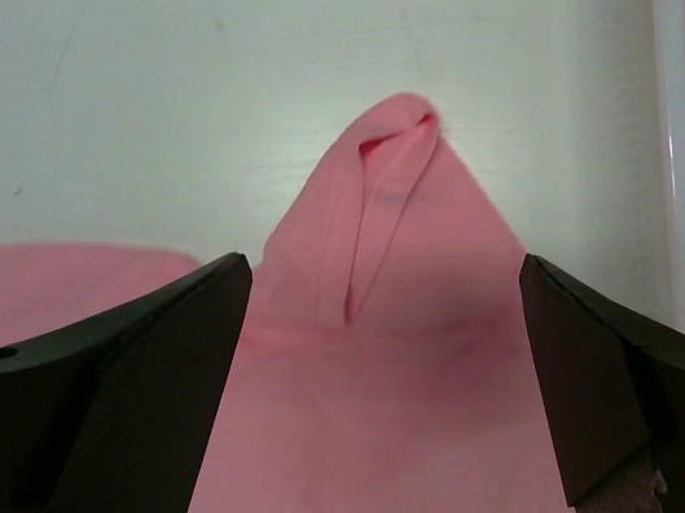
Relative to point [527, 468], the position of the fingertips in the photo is higher.
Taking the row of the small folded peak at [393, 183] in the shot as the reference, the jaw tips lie below it.
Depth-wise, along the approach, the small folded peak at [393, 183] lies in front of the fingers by 13.1 cm.
